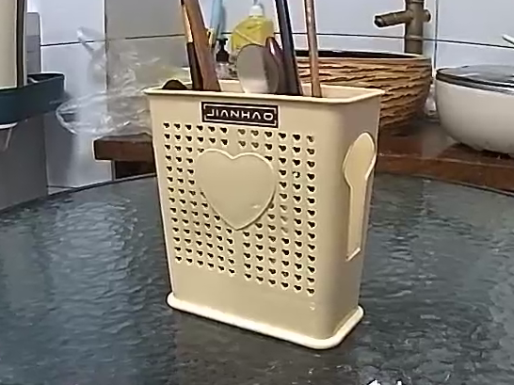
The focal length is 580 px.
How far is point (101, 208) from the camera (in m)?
0.637
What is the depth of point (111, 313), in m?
0.406
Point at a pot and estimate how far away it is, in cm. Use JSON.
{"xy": [493, 108], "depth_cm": 84.0}
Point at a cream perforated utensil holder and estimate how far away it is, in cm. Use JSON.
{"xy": [263, 181], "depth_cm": 33.8}
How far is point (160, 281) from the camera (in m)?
0.456
